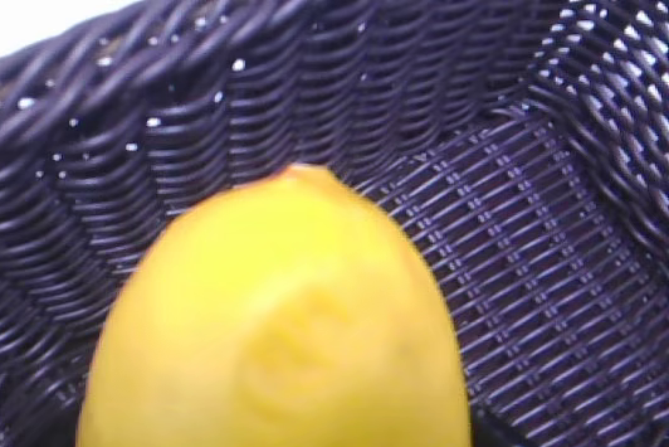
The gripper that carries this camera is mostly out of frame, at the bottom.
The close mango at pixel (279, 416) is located 1.4 in from the end effector's fingertips.
